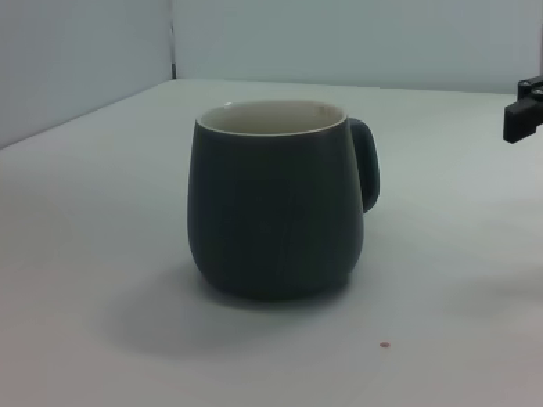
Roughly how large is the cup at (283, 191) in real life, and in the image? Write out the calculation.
Real size: about 11.1 cm
Endpoints: (283, 101), (283, 299)
Size in pixels = 299 - 101 = 198 px
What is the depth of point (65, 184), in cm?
62.8
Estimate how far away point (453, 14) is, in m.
0.85
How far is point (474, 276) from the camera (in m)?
0.44
